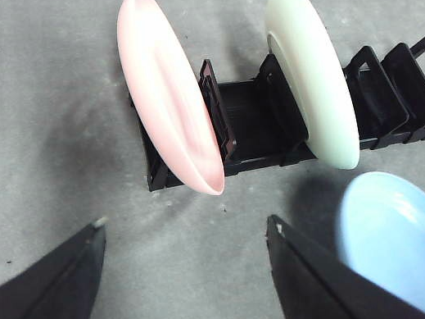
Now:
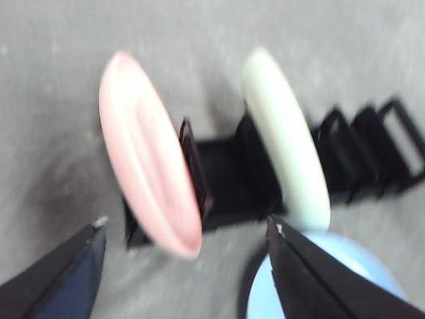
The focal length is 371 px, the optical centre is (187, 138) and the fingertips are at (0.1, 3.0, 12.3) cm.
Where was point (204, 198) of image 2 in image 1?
[226, 141]
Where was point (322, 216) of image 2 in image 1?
[350, 157]
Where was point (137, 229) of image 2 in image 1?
[159, 169]
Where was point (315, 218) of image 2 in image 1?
[343, 159]
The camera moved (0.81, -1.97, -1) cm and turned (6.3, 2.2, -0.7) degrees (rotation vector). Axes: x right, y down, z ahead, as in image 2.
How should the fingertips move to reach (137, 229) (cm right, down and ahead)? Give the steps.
Match in image 1: (159, 169)
Lens distortion: small
Corrected for the turn = (159, 169) rotated by (-6.3, -2.2, 0.7) degrees = (143, 210)
Disparity in y = 210 - 229 = -19 px
Pixels from centre = 210 - 138 = 72 px
Depth = (focal length * move down - pixels from centre * move ahead) / disparity = (371 * (-1.97) - 72 * (-1)) / (-19) = (-730.87 - (-72)) / (-19) = -658.87 / (-19) = 34.7 cm
Right of the camera = (x - centre x) * depth / focal length = (137 - 187) * 34.7 / 371 = -4.7 cm
Down from the camera = (y - centre y) * depth / focal length = (229 - 138) * 34.7 / 371 = 8.5 cm
Offset = (right, down, depth) - fingertips = (-4.7, 8.5, 34.7) - (0.1, 3.0, 12.3) = (-4.8, 5.5, 22.4) cm
Would the fingertips close on that exact spot? no
